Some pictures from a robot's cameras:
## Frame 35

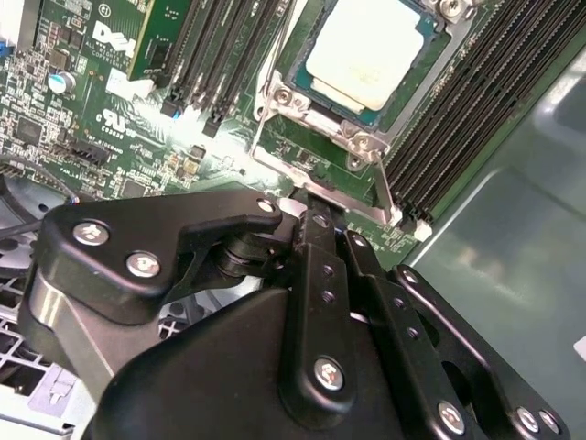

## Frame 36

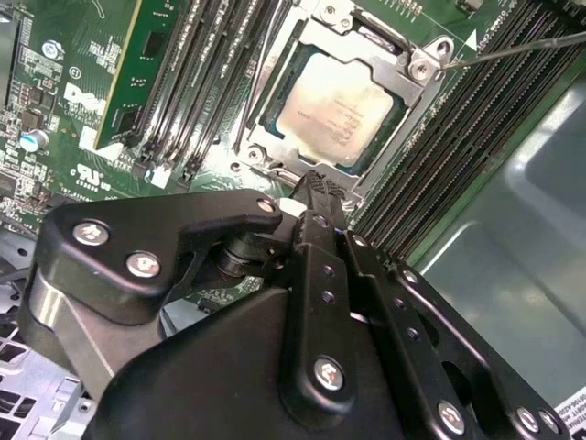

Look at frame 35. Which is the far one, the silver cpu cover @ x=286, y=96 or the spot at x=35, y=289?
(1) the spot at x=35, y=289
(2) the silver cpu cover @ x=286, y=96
2
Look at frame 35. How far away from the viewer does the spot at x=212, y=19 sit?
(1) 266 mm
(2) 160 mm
2
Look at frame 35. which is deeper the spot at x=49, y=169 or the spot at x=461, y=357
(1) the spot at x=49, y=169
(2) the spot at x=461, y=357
1
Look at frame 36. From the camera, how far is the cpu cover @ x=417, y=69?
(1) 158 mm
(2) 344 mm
1
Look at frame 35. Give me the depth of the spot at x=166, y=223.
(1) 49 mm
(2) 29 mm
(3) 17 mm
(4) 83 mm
4
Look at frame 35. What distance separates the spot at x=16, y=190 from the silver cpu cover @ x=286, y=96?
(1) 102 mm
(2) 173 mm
2
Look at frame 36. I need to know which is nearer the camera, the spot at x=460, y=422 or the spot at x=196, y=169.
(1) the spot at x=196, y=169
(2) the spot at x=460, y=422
2
